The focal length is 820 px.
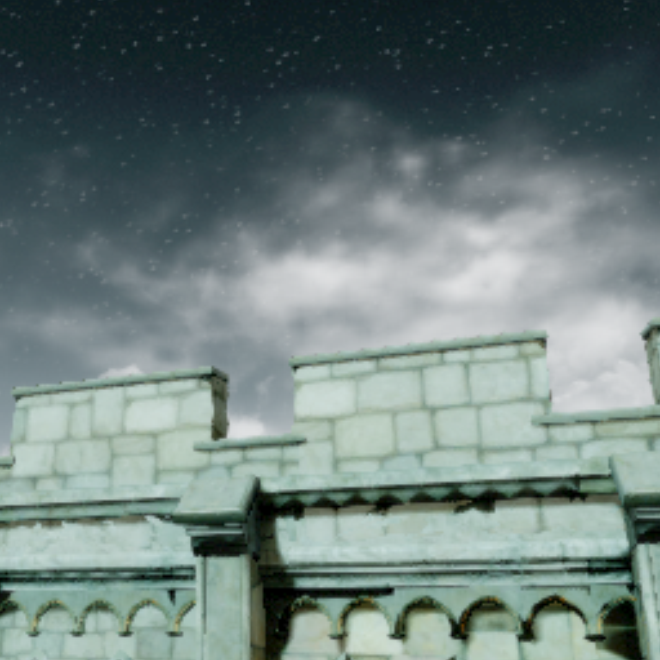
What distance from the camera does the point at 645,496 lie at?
6599 millimetres

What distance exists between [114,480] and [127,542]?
68 centimetres

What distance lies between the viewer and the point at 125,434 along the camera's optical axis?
8.43m

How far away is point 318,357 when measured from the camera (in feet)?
27.2

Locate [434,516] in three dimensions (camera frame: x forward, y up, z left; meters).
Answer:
(7.54, -1.72, -0.87)

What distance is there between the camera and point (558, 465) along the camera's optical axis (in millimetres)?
7384

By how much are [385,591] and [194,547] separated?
1.78 metres

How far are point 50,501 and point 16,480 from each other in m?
0.62

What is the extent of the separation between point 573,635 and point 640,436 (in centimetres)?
177

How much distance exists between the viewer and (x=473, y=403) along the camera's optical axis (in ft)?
25.9

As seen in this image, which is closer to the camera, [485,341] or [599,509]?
[599,509]

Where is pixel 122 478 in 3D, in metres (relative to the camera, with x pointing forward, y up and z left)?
(8.22, -1.57, 2.18)

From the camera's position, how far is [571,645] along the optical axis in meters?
7.17

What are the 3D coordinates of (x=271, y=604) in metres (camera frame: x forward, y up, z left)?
(7.64, -2.64, 0.58)

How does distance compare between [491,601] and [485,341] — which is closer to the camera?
[491,601]

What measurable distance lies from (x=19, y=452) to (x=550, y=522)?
17.7ft

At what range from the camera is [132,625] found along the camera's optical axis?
7.82 m

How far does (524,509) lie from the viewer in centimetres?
744

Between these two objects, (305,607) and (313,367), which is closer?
(305,607)

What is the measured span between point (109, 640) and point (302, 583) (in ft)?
6.84

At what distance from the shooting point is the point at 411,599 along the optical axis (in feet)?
24.5
